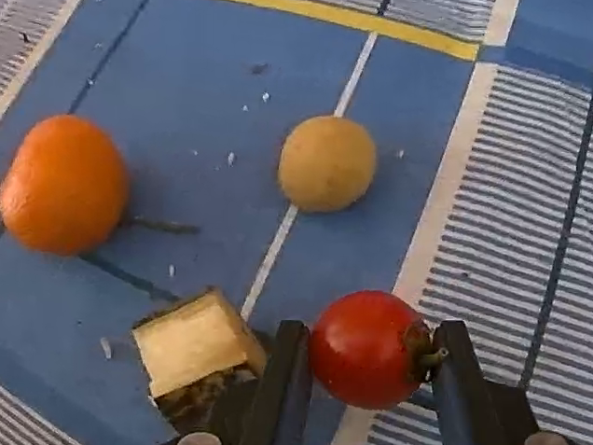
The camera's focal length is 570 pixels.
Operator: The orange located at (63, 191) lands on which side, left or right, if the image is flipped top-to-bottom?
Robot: Left.
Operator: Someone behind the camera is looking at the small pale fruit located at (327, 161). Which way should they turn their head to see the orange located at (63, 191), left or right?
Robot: Left.
